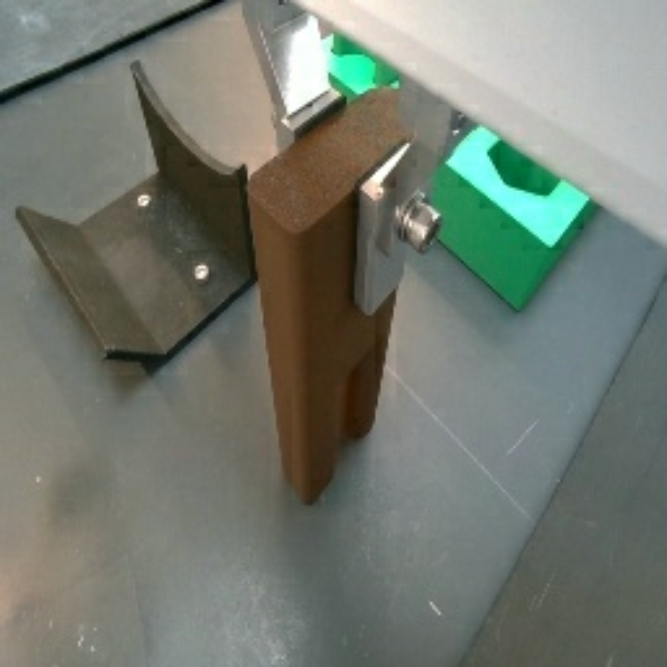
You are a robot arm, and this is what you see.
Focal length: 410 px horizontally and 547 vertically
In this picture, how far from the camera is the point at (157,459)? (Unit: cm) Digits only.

23.2

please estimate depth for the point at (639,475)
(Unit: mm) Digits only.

202

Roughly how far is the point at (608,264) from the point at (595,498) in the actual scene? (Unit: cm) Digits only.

16.9

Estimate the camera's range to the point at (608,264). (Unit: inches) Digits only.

12.3

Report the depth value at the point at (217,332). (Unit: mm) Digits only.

272

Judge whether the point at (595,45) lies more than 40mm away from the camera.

yes

